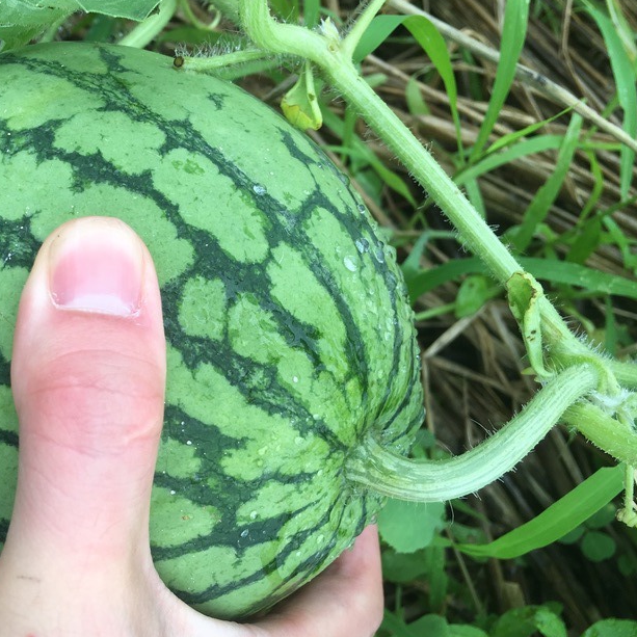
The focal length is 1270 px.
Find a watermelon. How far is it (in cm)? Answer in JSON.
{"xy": [227, 320], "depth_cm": 23.0}
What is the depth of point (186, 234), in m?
0.231
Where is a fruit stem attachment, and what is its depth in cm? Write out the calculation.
Location: (479, 456)
Opposite edges: (373, 489), (601, 379)
Apparent span = √((601 - 373)² + (489 - 379)²) = 253 px
True span ≈ 4.9 cm
Depth = focal length × true span / apparent span = 1270 × 4.9 / 253 = 24.6 cm
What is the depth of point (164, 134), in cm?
23.8
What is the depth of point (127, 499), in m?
0.214
